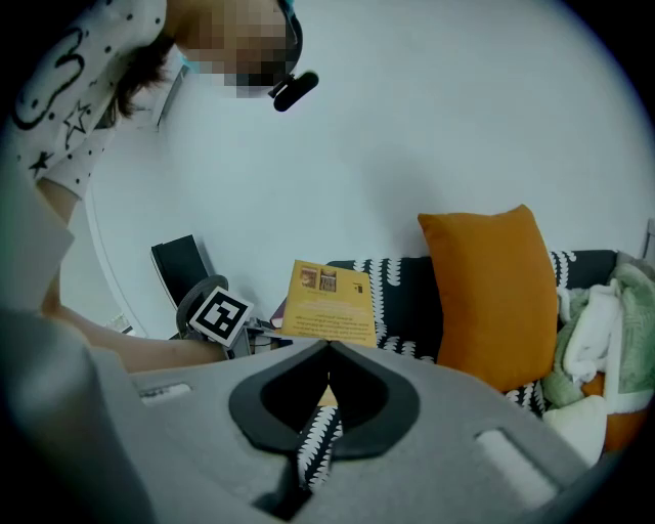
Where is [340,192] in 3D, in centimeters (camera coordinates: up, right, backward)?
(26.5, 3.9, -54.2)

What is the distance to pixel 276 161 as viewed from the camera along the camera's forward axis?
590 mm

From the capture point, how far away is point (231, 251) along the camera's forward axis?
1.043 meters

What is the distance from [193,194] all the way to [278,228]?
106.8 cm

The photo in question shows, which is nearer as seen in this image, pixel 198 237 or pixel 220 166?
pixel 220 166

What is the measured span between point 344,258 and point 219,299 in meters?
0.516

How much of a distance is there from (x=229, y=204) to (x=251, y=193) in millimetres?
241

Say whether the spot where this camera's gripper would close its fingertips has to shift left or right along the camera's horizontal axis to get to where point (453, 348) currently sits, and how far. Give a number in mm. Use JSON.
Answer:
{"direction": "right", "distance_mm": 290}

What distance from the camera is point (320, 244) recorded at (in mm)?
670

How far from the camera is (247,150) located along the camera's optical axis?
0.628 meters

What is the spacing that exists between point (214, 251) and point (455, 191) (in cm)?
164.4

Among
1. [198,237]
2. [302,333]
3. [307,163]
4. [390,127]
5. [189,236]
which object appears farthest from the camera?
[198,237]

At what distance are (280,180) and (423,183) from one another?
566 mm

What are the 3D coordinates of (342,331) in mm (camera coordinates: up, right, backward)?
(-116, 22, -257)

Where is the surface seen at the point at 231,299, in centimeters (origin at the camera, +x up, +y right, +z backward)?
(-4.7, -13.3, -18.7)

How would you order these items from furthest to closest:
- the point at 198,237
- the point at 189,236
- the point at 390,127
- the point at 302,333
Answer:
the point at 198,237 > the point at 189,236 > the point at 390,127 > the point at 302,333

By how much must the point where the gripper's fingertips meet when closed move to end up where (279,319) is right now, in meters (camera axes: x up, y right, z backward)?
(-0.133, -0.160, -0.383)

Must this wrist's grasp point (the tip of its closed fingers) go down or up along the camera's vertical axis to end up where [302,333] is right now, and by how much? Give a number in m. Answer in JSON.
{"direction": "down", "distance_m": 0.057}

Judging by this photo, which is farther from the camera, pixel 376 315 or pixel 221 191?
pixel 221 191

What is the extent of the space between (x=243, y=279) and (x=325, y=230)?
2.880ft

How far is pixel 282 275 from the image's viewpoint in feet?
2.868

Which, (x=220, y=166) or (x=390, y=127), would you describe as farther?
(x=220, y=166)

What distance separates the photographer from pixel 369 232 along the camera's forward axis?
55.5 centimetres

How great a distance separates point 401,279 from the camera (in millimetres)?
499

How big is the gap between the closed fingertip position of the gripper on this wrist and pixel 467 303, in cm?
34.4

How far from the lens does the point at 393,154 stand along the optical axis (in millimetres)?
408

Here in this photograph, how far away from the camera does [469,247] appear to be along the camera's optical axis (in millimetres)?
287
